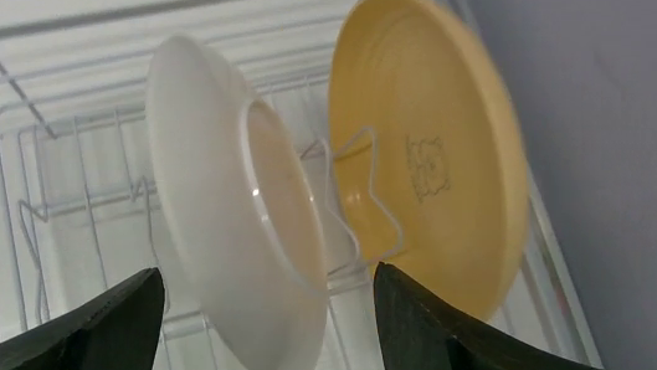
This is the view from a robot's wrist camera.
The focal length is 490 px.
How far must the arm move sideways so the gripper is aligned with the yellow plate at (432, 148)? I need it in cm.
9.0 cm right

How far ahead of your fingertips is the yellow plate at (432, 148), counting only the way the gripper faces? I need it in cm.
12.6 cm

